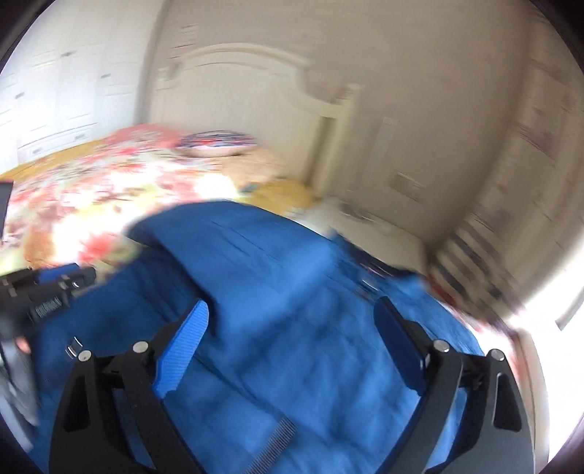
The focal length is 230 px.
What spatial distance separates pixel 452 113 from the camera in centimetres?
68.8

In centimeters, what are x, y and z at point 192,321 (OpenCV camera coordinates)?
(-4.6, 3.8, 9.3)

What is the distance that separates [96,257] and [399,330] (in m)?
0.368

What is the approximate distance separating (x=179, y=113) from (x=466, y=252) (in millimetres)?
1832

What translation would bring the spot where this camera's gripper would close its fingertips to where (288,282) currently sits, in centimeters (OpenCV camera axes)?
(-0.3, 1.0, 11.6)

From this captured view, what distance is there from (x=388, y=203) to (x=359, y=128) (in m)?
0.382

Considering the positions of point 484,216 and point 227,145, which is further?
point 227,145

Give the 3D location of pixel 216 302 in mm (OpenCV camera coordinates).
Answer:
(-66, 55, 186)

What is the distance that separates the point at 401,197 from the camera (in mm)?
962

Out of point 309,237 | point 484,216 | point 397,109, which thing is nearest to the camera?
point 309,237

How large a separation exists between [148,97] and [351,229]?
2.020 metres

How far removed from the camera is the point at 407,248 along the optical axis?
0.862 m

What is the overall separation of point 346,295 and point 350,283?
0.043 meters

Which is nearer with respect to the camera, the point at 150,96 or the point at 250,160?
the point at 250,160

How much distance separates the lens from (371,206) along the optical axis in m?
1.042

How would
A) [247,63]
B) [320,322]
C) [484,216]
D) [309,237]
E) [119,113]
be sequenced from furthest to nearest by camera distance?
[119,113] > [247,63] > [484,216] > [309,237] > [320,322]

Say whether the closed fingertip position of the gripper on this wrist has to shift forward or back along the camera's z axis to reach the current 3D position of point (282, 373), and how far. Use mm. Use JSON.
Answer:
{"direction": "forward", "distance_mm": 52}

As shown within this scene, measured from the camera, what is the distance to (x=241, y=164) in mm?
896

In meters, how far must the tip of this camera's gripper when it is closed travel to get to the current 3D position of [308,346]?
0.108

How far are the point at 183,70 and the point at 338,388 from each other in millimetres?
1824

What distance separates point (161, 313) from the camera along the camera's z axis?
19.0 centimetres

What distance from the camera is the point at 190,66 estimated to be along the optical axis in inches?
42.51

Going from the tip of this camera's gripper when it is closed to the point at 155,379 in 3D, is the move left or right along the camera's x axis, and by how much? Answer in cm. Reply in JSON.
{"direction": "left", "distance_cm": 4.9}

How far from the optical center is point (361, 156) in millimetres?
971

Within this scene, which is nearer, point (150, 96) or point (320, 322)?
point (320, 322)

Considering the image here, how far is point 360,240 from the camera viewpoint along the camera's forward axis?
2.658ft

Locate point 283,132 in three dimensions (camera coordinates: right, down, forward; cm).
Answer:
(-3.7, -54.3, 104.7)
